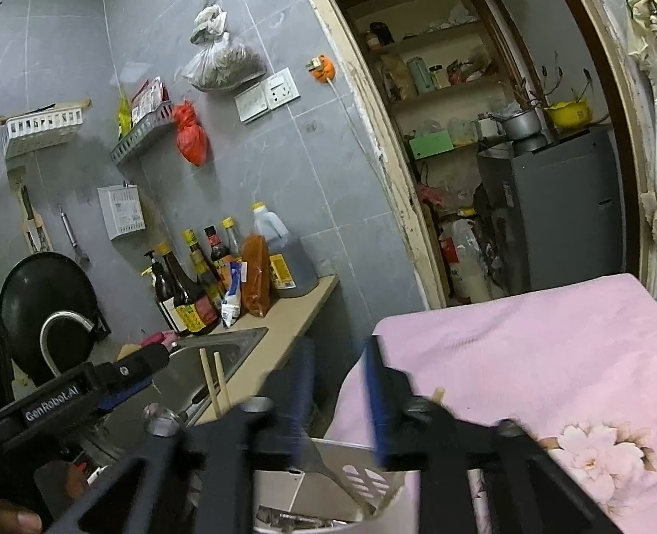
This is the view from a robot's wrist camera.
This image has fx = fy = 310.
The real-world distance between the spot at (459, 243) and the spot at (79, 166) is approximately 170.8 cm.
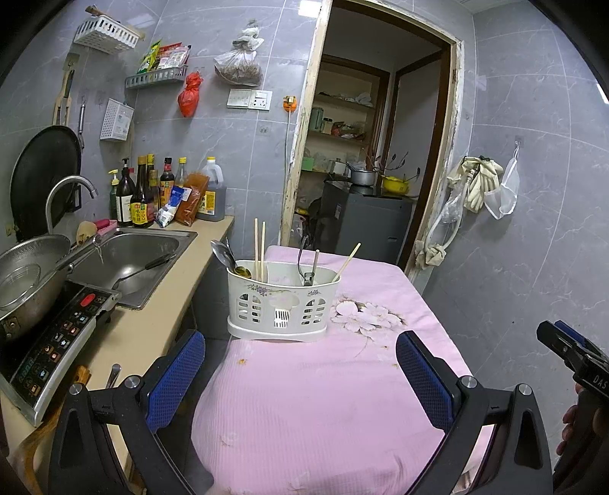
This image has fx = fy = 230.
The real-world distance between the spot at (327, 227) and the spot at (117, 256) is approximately 133.6 cm.
